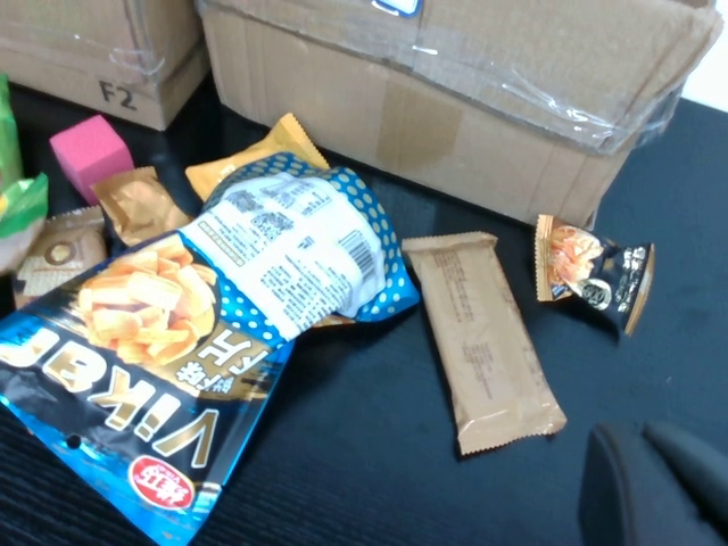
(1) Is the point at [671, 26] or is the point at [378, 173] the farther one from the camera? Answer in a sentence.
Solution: I think the point at [378, 173].
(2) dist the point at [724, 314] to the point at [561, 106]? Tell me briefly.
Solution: Best guess: 0.192 m.
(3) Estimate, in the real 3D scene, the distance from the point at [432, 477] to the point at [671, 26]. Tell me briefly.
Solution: About 0.255 m.
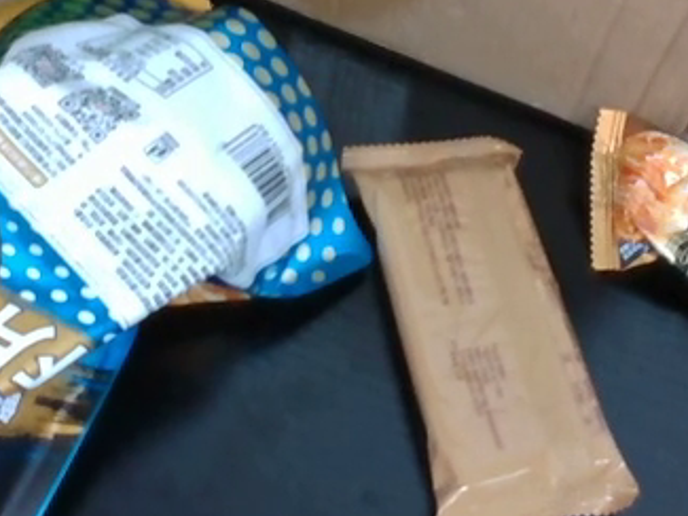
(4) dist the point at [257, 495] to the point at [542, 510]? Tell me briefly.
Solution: Best guess: 0.087 m.
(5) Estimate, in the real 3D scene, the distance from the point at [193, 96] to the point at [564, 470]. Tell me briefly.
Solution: About 0.163 m.
